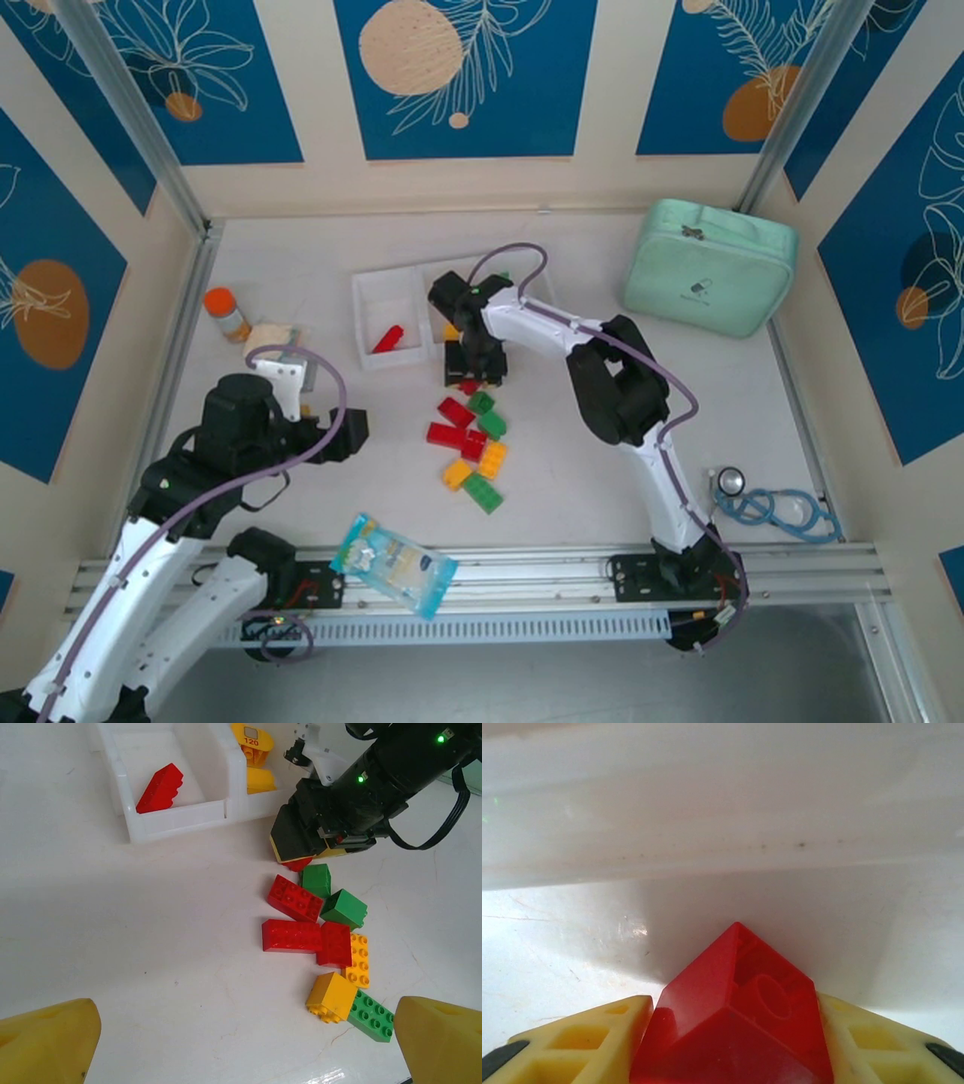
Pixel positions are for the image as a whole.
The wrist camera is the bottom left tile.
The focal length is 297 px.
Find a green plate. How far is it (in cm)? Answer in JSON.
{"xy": [370, 1015], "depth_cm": 31.5}
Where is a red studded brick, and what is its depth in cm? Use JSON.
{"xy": [296, 898], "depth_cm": 33.7}
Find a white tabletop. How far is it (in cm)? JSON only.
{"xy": [150, 949], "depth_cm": 28.5}
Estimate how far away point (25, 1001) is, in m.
0.238
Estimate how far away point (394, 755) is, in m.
0.215
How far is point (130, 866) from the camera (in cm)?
30.6
